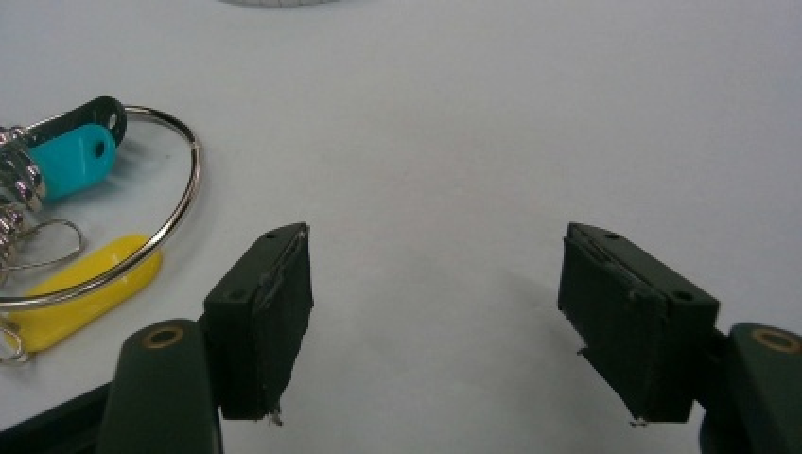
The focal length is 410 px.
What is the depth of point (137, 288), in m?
0.13
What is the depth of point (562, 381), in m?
0.11
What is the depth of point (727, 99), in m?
0.15
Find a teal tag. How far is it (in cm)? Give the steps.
Pixel: (74, 157)
Opposite edges: (65, 134), (86, 187)
Size in the image = sqrt((86 - 65)^2 + (187 - 134)^2) = 57 px
Real size: about 2.1 cm
Depth = focal length * real size / size in the image = 410 * 2.1 / 57 = 15.1 cm
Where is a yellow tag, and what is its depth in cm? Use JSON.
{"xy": [48, 324], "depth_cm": 12.2}
